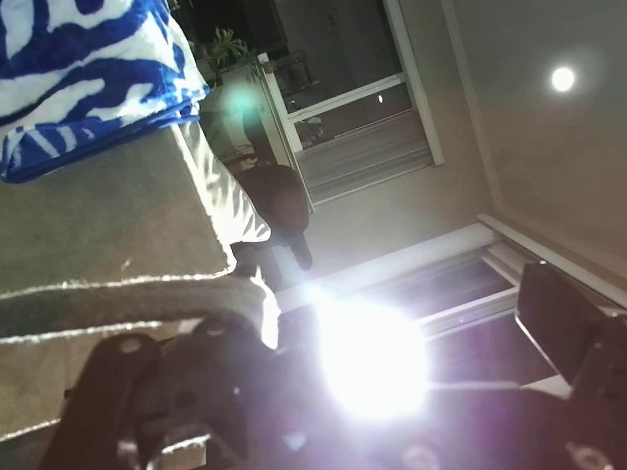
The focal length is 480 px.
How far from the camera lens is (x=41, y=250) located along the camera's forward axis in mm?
1040

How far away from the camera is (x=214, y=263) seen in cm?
101.0

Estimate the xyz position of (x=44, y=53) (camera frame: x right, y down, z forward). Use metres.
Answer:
(-0.474, -0.319, 0.835)

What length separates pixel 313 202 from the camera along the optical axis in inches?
155.79

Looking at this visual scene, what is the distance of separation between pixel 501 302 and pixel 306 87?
2.203 metres

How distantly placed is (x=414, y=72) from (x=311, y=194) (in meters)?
1.247

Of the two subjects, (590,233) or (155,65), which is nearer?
(155,65)

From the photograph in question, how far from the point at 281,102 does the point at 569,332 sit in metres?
3.765

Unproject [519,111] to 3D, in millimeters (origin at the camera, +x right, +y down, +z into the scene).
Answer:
(1288, -776, 3026)

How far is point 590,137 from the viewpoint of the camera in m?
2.445

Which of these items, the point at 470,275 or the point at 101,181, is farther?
the point at 470,275

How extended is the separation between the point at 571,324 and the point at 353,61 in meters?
3.948

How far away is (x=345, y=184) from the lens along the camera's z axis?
154.57 inches

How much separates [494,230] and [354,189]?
3.665ft

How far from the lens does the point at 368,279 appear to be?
143.52 inches

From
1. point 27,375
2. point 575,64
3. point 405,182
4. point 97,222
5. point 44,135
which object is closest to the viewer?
point 44,135

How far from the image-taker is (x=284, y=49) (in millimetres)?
3670

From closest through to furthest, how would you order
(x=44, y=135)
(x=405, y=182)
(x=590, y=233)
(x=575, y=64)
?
1. (x=44, y=135)
2. (x=575, y=64)
3. (x=590, y=233)
4. (x=405, y=182)

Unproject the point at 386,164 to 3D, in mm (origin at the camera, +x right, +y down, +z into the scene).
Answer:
(593, -575, 3893)

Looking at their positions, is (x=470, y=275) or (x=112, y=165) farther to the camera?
(x=470, y=275)

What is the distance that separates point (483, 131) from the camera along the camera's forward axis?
11.896 ft

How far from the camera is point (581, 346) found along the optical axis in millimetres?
127

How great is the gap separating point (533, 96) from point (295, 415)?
3.150 meters
